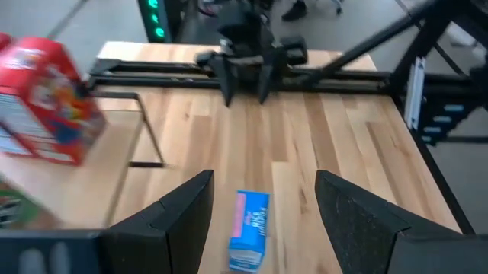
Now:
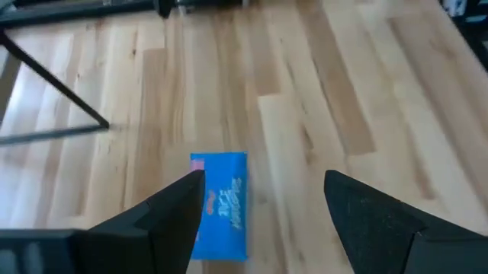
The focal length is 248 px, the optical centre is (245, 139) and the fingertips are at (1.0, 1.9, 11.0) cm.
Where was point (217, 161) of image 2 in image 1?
[253, 196]
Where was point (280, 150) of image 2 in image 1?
[283, 201]
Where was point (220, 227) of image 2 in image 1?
[251, 234]
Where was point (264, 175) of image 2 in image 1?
[270, 217]
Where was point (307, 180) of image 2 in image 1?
[300, 225]
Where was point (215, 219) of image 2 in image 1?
[250, 228]
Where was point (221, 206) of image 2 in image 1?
[253, 221]
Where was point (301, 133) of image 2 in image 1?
[299, 192]
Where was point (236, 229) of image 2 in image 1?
[262, 237]
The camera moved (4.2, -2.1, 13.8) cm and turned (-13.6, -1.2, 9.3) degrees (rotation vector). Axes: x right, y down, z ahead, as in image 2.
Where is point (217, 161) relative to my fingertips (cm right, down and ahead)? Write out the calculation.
In image 1: (253, 196)
Lens distortion: small
Corrected for the turn = (253, 196) rotated by (13.6, 1.2, -9.3) degrees = (262, 134)
Parallax in x = 262 − 217 = 45 px
Pixels from centre = 262 − 245 = 17 px
Depth = (focal length × move right − pixels from centre × move ahead) ÷ parallax = (248 × 4.2 − 17 × 13.8) ÷ 45 = (1041.6 − 234.6) ÷ 45 = 807 ÷ 45 = 17.9 cm
Right of the camera = (x − centre x) × depth ÷ focal length = (217 − 245) × 17.9 ÷ 248 = -2.0 cm
Down from the camera = (y − centre y) × depth ÷ focal length = (161 − 139) × 17.9 ÷ 248 = 1.6 cm
Offset = (right, down, depth) − fingertips = (-2.0, 1.6, 17.9) − (1.0, 1.9, 11.0) = (-3.0, -0.3, 6.9) cm
Between the fingers? no
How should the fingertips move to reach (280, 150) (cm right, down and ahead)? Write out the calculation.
In image 1: (283, 201)
Lens distortion: small, but the shift is too small to rely on once the turn is undone
Depth ≈ 30.9 cm
Right of the camera = (x − centre x) × depth ÷ focal length = (280 − 245) × 30.9 ÷ 248 = 4.4 cm
Down from the camera = (y − centre y) × depth ÷ focal length = (150 − 139) × 30.9 ÷ 248 = 1.4 cm
Offset = (right, down, depth) − fingertips = (4.4, 1.4, 30.9) − (1.0, 1.9, 11.0) = (3.4, -0.5, 19.9) cm
Between the fingers? no
